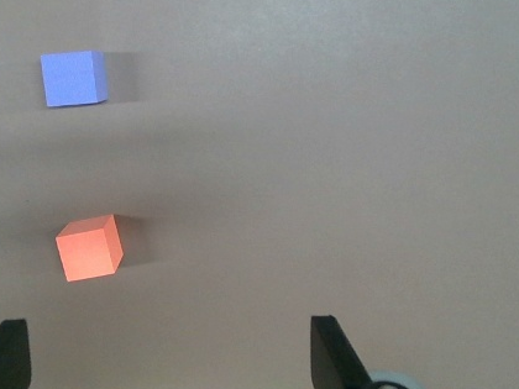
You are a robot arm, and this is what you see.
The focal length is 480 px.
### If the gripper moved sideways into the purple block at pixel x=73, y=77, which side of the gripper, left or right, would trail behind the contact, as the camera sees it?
right

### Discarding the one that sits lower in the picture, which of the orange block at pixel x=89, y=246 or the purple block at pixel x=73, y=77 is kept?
the purple block

